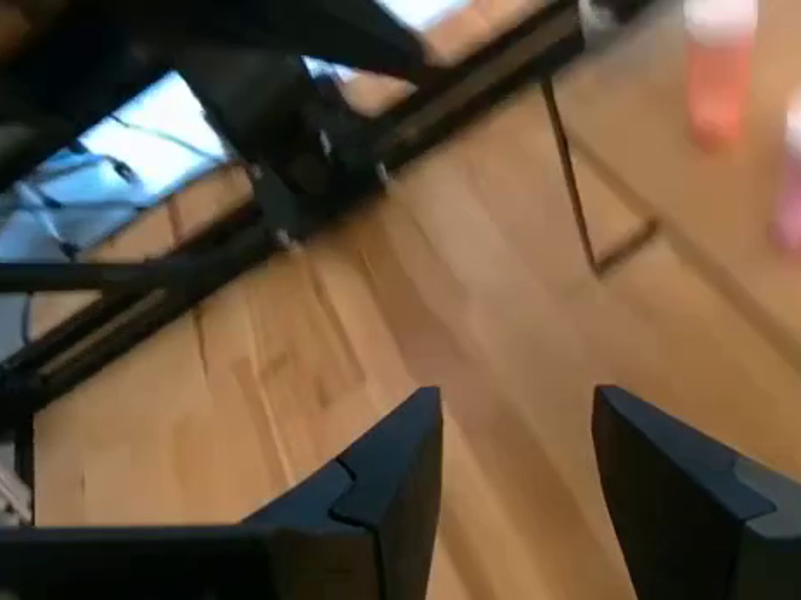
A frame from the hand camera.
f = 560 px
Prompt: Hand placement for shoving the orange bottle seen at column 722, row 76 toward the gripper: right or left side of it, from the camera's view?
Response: right

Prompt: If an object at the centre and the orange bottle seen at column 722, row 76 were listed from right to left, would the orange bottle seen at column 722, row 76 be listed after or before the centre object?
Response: before

